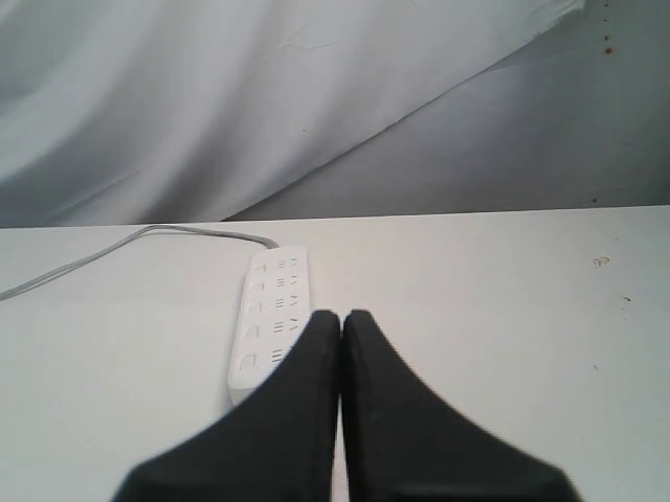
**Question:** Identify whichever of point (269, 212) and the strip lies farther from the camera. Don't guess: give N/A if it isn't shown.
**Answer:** point (269, 212)

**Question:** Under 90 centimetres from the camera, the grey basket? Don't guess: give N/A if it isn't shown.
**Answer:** N/A

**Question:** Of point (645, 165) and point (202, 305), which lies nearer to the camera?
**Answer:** point (202, 305)

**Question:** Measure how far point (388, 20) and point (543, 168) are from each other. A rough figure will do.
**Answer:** 37 centimetres

